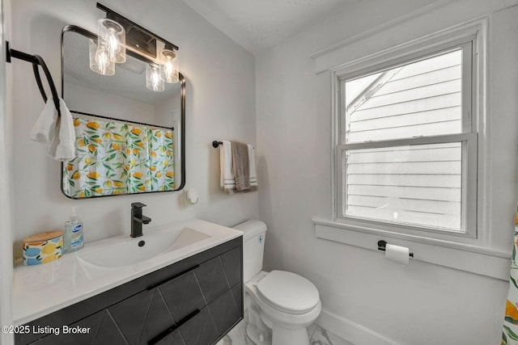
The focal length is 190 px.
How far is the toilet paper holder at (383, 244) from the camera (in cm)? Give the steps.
Opposite edges: (377, 245), (413, 253)
Real size ≈ 23.3 cm
Size in the image = √((413 - 377)² + (253 - 245)²) = 37 px
Depth = focal length · real size / size in the image = 190 · 23.3 / 37 = 119.6 cm
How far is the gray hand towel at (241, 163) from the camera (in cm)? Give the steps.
Opposite edges: (239, 141), (241, 191)
Real size ≈ 39.0 cm
Size in the image = √((241 - 239)² + (191 - 141)²) = 50 px
Depth = focal length · real size / size in the image = 190 · 39.0 / 50 = 148.2 cm
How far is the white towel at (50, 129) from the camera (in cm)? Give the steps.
Opposite edges: (60, 98), (60, 161)
Real size ≈ 21.7 cm
Size in the image = 161 - 98 = 63 px
Depth = focal length · real size / size in the image = 190 · 21.7 / 63 = 65.4 cm
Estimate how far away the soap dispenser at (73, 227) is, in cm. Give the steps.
Opposite edges: (73, 207), (73, 252)
Real size ≈ 18.6 cm
Size in the image = 252 - 207 = 45 px
Depth = focal length · real size / size in the image = 190 · 18.6 / 45 = 78.5 cm
